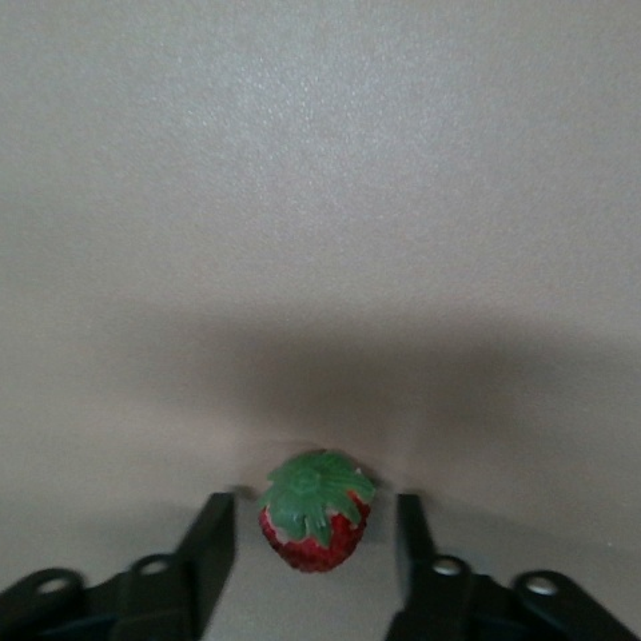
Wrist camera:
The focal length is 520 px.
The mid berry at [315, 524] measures 1.2 inches across.
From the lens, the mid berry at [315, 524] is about 5.4 inches away.
